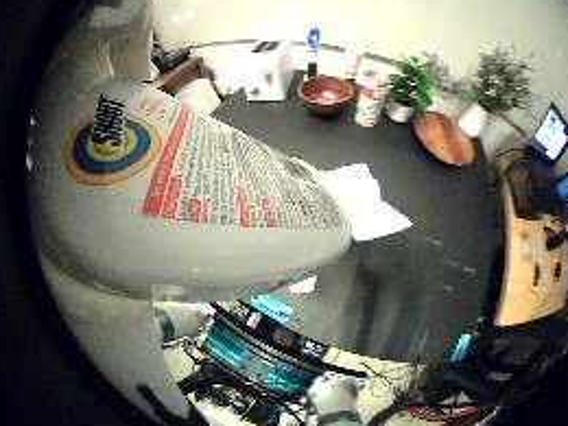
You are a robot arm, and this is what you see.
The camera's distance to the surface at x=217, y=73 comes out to 0.996 m.
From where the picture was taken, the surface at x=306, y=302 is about 0.350 m away.
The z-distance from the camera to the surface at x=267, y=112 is 0.549 m.
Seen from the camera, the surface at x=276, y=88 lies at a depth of 0.502 m.
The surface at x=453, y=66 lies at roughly 0.215 m from the camera.
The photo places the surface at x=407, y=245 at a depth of 0.330 m.
